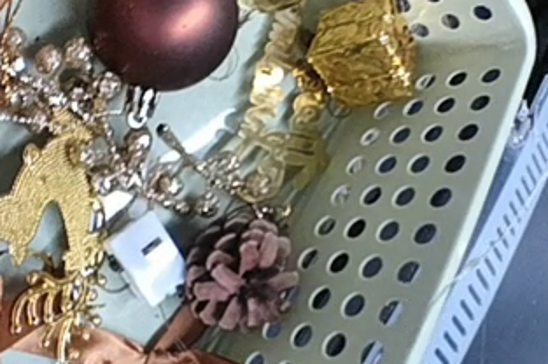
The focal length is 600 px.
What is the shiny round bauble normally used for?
Decorating a Christmas tree

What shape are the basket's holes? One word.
Round

Tell me how long the small white box at column 149, row 259 is, end to end. Answer in millimetres.
I'd say 28 mm.

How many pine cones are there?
There is one pine cone.

